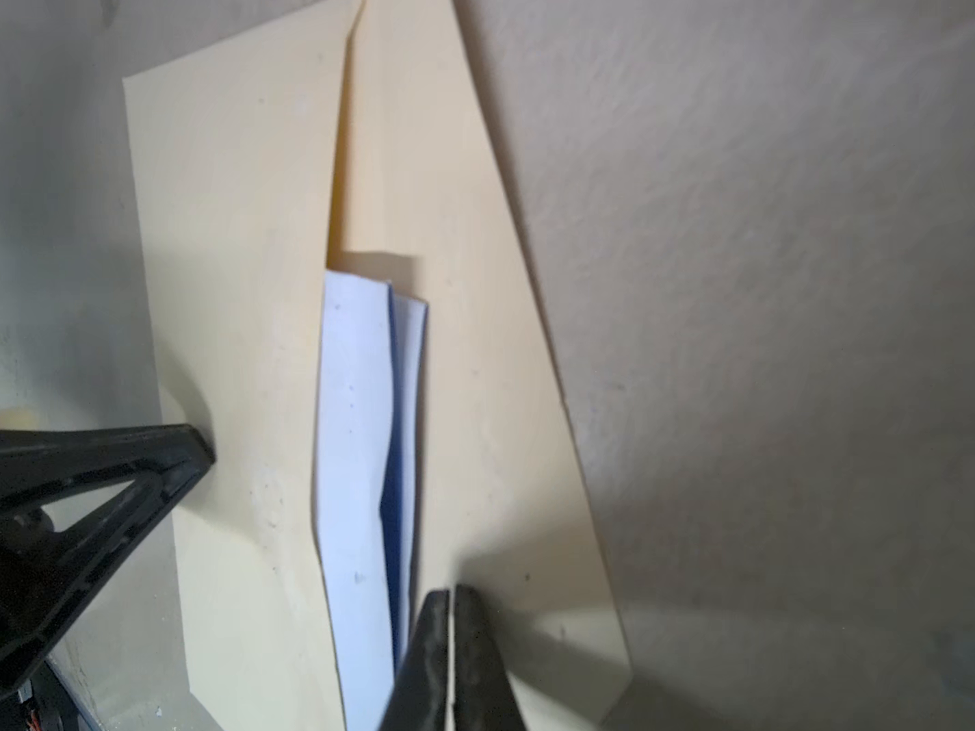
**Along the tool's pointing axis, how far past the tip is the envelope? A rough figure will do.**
Roughly 5 cm

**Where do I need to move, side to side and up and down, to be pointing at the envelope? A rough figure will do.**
Left 3 cm; up 8 cm

